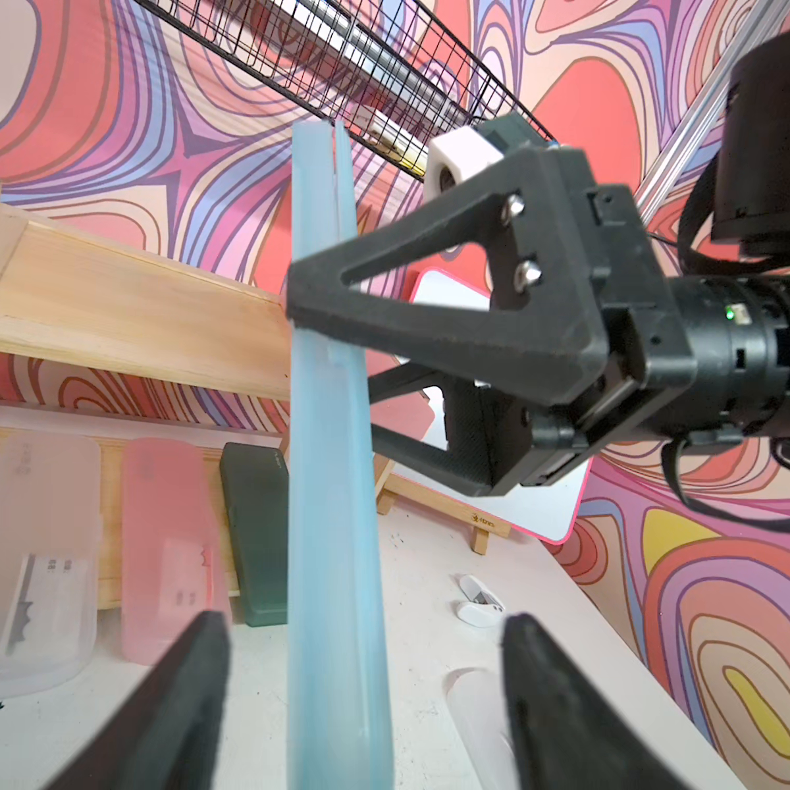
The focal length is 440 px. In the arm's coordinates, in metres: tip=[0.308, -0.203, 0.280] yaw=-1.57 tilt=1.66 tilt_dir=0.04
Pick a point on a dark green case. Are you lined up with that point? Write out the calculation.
Dark green case: pixel (252, 470)
Going straight down, the gripper lands at: (312, 736)
Error right in the picture ≈ -0.044 m
Error up in the picture ≈ 0.343 m
Picture right, in the arm's axes = (cos(yaw), sin(yaw)) = (cos(-1.57), sin(-1.57)) = (0.001, -1.000)
Picture up, in the arm's axes = (-sin(yaw), cos(yaw)) = (1.000, 0.001)
Move = error right × picture right + error up × picture up = -0.044 × (0.001, -1.000) + 0.343 × (1.000, 0.001) = (0.343, 0.044) m
New position = tip + move = (0.308, -0.203) + (0.343, 0.044) = (0.651, -0.159) m
Length of the move = √(0.343² + 0.044²) = 0.346 m
Lined up (within 0.02 m)? 0.346 ≥ 0.02, so no
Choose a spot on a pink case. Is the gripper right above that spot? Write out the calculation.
Pink case: pixel (173, 569)
Going straight down, the gripper lands at: (312, 736)
Error right in the picture ≈ -0.069 m
Error up in the picture ≈ 0.207 m
Picture right, in the arm's axes = (cos(yaw), sin(yaw)) = (cos(-1.57), sin(-1.57)) = (0.001, -1.000)
Picture up, in the arm's axes = (-sin(yaw), cos(yaw)) = (1.000, 0.001)
Move = error right × picture right + error up × picture up = -0.069 × (0.001, -1.000) + 0.207 × (1.000, 0.001) = (0.207, 0.069) m
New position = tip + move = (0.308, -0.203) + (0.207, 0.069) = (0.515, -0.134) m
Length of the move = √(0.207² + 0.069²) = 0.218 m
Lined up (within 0.02 m)? 0.218 ≥ 0.02, so no
